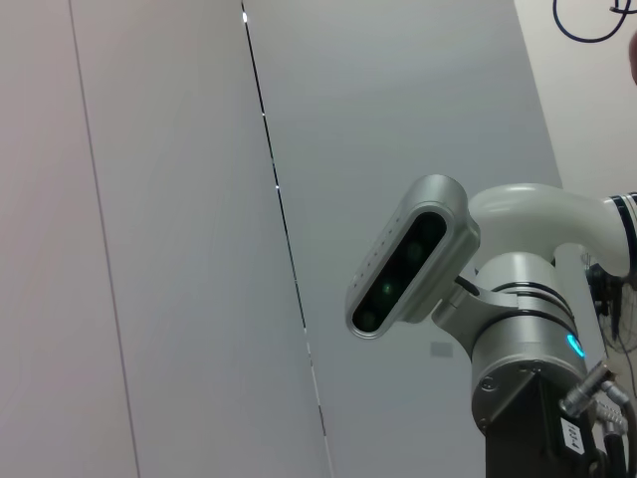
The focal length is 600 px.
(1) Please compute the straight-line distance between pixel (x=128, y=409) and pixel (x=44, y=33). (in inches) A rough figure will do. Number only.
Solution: 14
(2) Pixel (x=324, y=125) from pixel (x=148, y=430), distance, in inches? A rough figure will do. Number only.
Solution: 22
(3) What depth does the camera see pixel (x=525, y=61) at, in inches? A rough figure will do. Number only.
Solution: 33
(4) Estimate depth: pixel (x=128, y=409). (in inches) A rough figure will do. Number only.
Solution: 21
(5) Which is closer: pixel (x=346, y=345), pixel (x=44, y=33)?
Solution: pixel (x=44, y=33)
